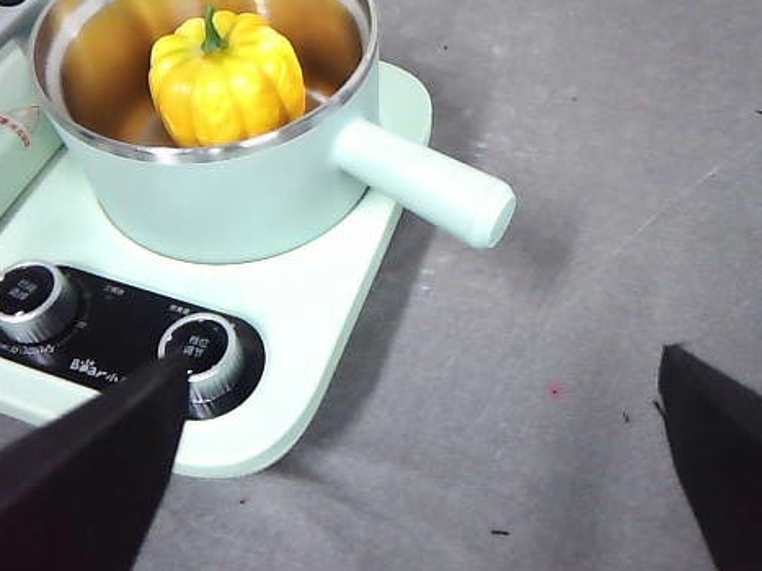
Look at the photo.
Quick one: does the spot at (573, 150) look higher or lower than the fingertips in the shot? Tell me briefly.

The spot at (573, 150) is higher in the shot.

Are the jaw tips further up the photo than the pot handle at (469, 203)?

No.

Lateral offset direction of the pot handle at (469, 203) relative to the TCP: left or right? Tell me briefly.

I'm going with right.

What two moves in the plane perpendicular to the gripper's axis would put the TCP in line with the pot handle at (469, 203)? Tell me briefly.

Move 1.9 centimeters to the right and 4.2 centimeters down.

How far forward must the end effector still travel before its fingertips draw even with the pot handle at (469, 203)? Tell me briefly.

Close to 18.2 centimeters.

